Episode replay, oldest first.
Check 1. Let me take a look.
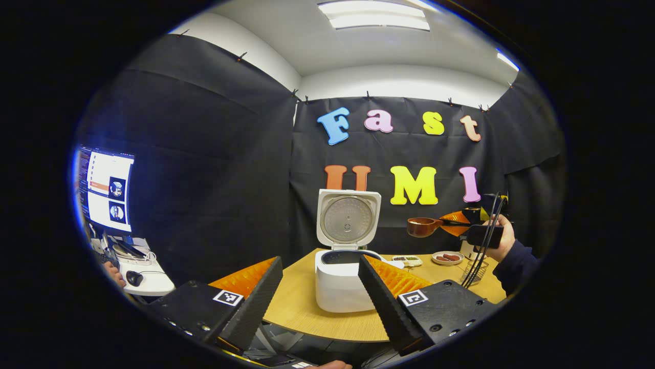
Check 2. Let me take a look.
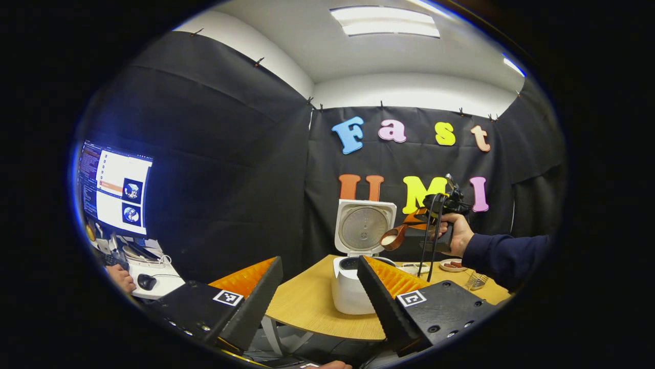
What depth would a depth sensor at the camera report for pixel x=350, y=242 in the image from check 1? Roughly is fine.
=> Estimated at 57 cm.
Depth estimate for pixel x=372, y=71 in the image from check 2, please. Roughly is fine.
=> That's 175 cm.
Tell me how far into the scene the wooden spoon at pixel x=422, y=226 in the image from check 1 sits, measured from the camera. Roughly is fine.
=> Somewhere near 33 cm.
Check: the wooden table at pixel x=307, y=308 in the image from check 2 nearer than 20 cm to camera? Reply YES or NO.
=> NO
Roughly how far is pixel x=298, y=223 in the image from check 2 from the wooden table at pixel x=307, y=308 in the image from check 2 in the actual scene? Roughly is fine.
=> approx 80 cm
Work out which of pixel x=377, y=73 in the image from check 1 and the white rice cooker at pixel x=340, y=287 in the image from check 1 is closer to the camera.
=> I'd say the white rice cooker at pixel x=340, y=287 in the image from check 1.
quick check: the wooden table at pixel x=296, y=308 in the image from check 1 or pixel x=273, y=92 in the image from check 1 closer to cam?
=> The nearer one is the wooden table at pixel x=296, y=308 in the image from check 1.
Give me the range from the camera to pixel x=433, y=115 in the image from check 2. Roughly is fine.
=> Approximately 106 cm.
